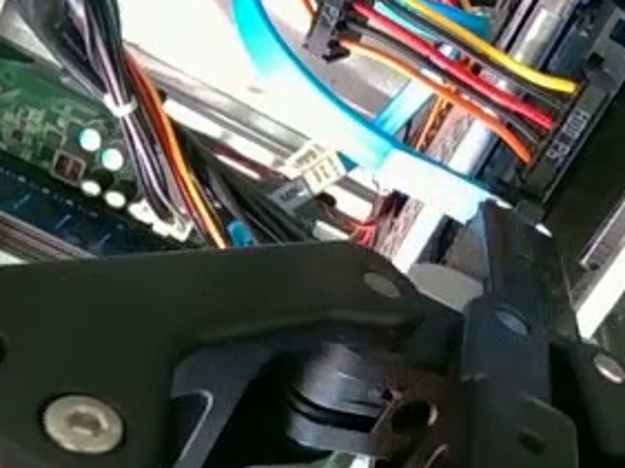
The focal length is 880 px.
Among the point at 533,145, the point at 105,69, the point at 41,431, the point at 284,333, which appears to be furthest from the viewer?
the point at 105,69

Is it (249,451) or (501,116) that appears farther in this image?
(501,116)

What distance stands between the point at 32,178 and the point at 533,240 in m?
0.23

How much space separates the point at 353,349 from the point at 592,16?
9.2cm

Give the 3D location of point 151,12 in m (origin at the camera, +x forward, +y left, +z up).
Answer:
(0.326, 0.055, 0.077)

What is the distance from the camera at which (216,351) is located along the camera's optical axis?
9.2 centimetres

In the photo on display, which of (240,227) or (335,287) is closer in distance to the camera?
(335,287)

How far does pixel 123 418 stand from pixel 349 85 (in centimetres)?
25.5

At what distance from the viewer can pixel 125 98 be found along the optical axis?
0.853 feet

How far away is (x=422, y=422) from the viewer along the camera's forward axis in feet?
0.35

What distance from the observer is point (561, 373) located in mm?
117

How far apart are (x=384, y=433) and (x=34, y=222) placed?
234 mm

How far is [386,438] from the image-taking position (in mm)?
110

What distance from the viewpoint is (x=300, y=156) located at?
10.84 inches

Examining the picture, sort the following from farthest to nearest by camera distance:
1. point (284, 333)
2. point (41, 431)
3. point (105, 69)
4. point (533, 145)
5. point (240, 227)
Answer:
point (240, 227) > point (105, 69) > point (533, 145) > point (284, 333) > point (41, 431)

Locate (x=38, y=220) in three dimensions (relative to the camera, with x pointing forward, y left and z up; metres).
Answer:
(0.320, 0.093, 0.004)

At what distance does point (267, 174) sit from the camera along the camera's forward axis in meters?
0.34

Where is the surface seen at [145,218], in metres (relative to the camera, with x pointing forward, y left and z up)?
(0.325, 0.058, 0.005)

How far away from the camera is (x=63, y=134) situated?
33.3 centimetres

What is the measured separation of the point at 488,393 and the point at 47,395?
46 mm

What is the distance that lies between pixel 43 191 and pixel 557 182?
0.22 m

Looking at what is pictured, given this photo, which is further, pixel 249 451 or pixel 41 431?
pixel 249 451

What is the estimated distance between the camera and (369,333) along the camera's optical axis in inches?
4.23
